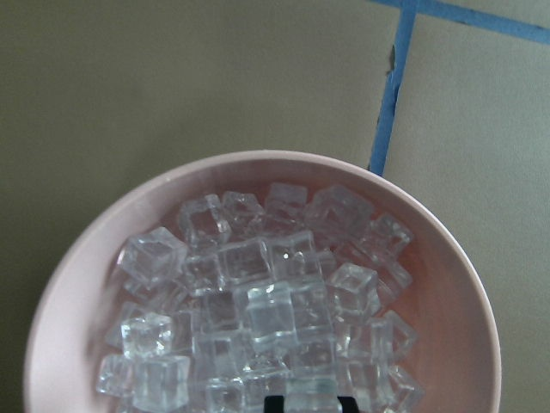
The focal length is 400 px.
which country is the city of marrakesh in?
morocco
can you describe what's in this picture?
a pink bowl full of clear, ice-like cubes sits on a beige tiled surface with blue lines, with dark gripper tips just visible at the bottom edge.
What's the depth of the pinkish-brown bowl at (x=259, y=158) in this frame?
15.8 cm
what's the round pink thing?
it looks like a bowl.
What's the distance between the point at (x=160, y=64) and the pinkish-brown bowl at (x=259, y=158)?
13.3 cm
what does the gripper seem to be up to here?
it seems to be picking up or placing clear cubes in a bowl.
